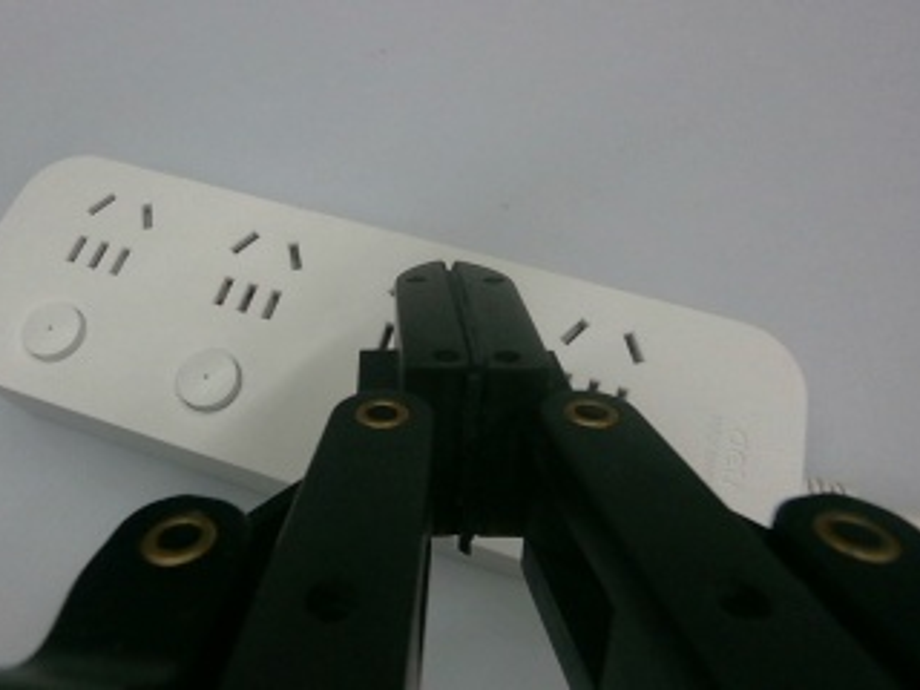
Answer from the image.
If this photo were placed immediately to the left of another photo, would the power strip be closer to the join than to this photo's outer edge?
No
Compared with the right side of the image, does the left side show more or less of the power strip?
More
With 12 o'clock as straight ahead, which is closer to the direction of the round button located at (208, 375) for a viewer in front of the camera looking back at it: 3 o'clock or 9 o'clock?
3 o'clock
